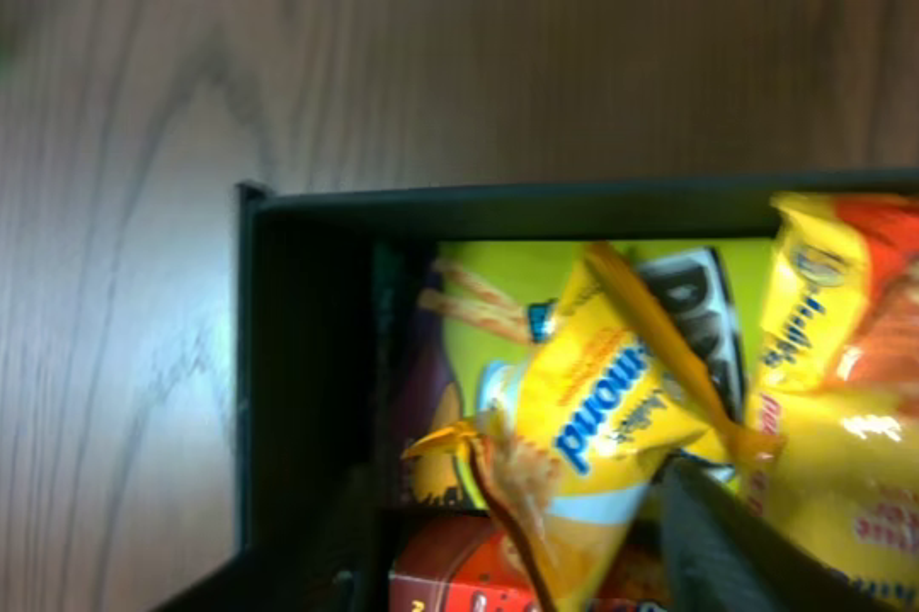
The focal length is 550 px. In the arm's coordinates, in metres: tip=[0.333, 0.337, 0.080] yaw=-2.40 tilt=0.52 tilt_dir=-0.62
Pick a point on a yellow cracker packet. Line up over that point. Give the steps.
Yellow cracker packet: at (564, 451)
Going straight down, the gripper lands at: (524, 473)
Gap right in the image ≈ 0.008 m
Gap up in the image ≈ 0.006 m
Image right, in the arm's axes = (cos(yaw), sin(yaw)) = (cos(-2.40), sin(-2.40)) = (-0.737, -0.675)
Image up, in the arm's axes = (-sin(yaw), cos(yaw)) = (0.675, -0.737)
Move = gap right · image right + gap up · image up = 0.008 · (-0.737, -0.675) + 0.006 · (0.675, -0.737) = (-0.002, -0.010) m
Target = tip + move = (0.333, 0.337) + (-0.002, -0.010) = (0.331, 0.327) m
Distance to move = √((-0.002)² + (-0.010)²) = 0.010 m
Lined up already (within 0.02 m)? 0.010 < 0.02, so yes
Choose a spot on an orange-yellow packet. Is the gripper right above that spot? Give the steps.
Orange-yellow packet: at (904, 272)
Going straight down, the gripper lands at: (524, 473)
Gap right in the image ≈ 0.075 m
Gap up in the image ≈ 0.042 m
Image right, in the arm's axes = (cos(yaw), sin(yaw)) = (cos(-2.40), sin(-2.40)) = (-0.737, -0.675)
Image up, in the arm's axes = (-sin(yaw), cos(yaw)) = (0.675, -0.737)
Move = gap right · image right + gap up · image up = 0.075 · (-0.737, -0.675) + 0.042 · (0.675, -0.737) = (-0.027, -0.082) m
Target = tip + move = (0.333, 0.337) + (-0.027, -0.082) = (0.306, 0.255) m
Distance to move = √((-0.027)² + (-0.082)²) = 0.086 m
Lined up (within 0.02 m)? 0.086 ≥ 0.02, so no
